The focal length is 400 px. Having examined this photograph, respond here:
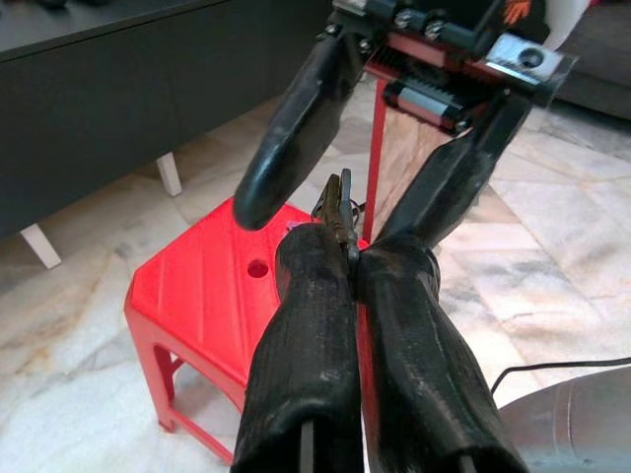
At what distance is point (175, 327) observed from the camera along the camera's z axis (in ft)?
1.54

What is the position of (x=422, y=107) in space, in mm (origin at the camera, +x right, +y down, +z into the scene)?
(36, -45, 141)

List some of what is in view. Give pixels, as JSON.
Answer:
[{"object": "keys", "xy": [339, 210]}]

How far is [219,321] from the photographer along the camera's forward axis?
47.6cm

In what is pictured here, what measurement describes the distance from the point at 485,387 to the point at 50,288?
1.19m

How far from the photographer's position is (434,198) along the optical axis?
12.0 centimetres

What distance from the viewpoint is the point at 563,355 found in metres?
0.95

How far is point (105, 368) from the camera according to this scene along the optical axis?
879mm

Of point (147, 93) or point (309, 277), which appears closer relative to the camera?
point (309, 277)

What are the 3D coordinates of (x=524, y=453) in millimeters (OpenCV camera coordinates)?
(162, 174, 315)

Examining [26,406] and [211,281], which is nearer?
[211,281]

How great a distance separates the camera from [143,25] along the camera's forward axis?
2.844ft

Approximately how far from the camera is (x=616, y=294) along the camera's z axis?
42.88 inches

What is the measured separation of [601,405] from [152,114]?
1.01 metres

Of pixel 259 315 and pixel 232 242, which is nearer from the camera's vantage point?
pixel 259 315

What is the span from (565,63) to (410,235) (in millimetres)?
67

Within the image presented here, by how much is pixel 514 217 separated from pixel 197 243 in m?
1.08

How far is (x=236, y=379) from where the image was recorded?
431 millimetres
